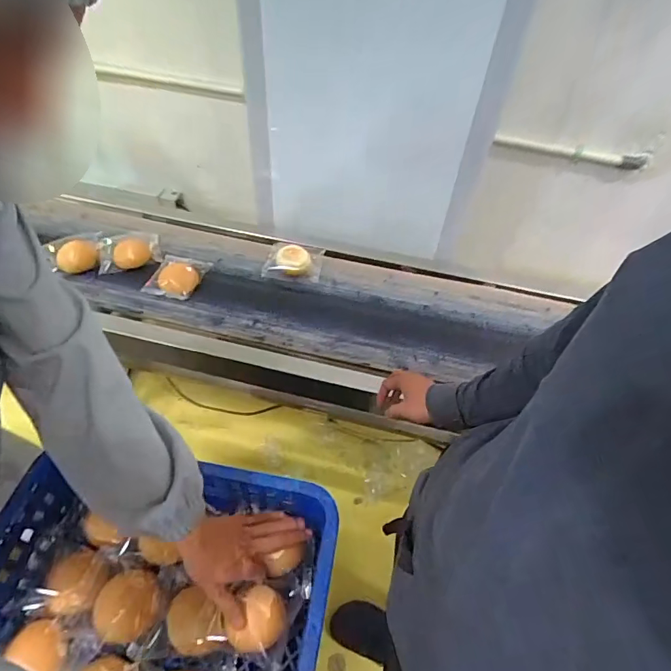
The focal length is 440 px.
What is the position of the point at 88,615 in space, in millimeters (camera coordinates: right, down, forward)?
(-330, 374, 595)

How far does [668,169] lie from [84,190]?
230.8cm

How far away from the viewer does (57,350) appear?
0.465 meters

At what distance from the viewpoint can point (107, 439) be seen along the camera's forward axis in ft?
1.655

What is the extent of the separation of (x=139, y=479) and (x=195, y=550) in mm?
108

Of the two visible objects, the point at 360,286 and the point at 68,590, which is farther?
the point at 360,286

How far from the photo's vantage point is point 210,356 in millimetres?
878

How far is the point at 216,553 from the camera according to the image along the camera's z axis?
0.534 meters

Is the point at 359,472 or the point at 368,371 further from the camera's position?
the point at 359,472

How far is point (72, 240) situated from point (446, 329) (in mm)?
868

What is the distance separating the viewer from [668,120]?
1281mm

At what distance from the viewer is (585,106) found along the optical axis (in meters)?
1.231

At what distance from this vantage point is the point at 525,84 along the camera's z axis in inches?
42.86

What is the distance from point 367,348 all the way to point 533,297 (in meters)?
0.415

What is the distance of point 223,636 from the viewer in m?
0.555

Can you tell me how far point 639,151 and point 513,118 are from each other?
473 millimetres

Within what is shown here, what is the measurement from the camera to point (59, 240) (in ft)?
3.317

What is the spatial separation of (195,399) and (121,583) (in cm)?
99.0

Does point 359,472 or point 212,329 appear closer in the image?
point 212,329

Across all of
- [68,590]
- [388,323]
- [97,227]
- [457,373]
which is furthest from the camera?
[97,227]

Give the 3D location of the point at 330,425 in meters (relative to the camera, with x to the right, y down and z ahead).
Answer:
(-0.018, 0.322, 1.591)

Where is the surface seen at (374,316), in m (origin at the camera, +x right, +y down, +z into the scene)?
(0.084, -0.042, 0.959)

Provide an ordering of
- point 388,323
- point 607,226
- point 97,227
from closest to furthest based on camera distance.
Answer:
point 388,323 → point 97,227 → point 607,226
